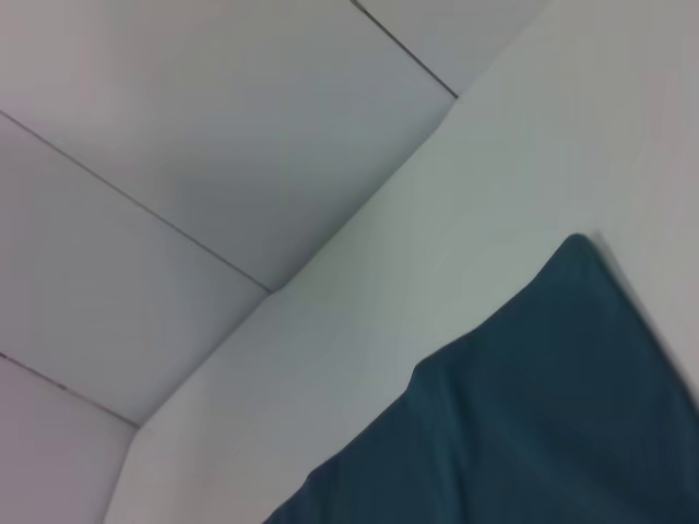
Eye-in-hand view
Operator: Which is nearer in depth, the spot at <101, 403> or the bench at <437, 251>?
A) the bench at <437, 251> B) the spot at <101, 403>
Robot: A
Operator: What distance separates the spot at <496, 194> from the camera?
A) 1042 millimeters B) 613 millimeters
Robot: B
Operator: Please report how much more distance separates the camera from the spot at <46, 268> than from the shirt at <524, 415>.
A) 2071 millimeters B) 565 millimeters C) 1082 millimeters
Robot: B
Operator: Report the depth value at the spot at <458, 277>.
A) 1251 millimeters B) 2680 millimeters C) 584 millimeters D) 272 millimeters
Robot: C
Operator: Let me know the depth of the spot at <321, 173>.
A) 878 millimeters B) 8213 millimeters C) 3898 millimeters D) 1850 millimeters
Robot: A
